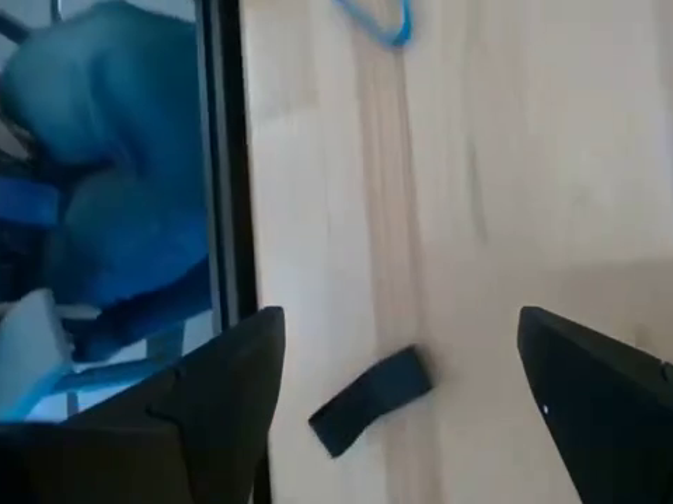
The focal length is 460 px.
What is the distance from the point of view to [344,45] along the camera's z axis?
21.7cm

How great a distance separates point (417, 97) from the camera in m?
0.20

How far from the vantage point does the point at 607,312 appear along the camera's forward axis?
6.16 inches

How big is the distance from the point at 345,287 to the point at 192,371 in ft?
0.47

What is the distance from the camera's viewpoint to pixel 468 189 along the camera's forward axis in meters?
0.18

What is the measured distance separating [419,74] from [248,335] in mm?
152

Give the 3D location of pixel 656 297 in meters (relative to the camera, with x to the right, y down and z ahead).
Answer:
(0.110, 0.016, 0.149)

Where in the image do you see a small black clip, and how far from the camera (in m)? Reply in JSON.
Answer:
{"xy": [369, 399], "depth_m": 0.193}

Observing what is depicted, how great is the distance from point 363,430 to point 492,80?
0.16 meters

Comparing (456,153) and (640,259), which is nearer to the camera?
(640,259)

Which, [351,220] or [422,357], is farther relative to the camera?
[351,220]

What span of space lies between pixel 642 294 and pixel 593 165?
0.160ft

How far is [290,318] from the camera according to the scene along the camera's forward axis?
23.2cm

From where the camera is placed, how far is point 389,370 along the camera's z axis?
19.1 centimetres

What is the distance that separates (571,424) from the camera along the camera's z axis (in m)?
0.08

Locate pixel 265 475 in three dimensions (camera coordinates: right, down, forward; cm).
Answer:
(-3.7, 11.7, 24.1)

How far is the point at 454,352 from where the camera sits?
7.34 inches

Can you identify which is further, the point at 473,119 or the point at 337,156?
the point at 337,156
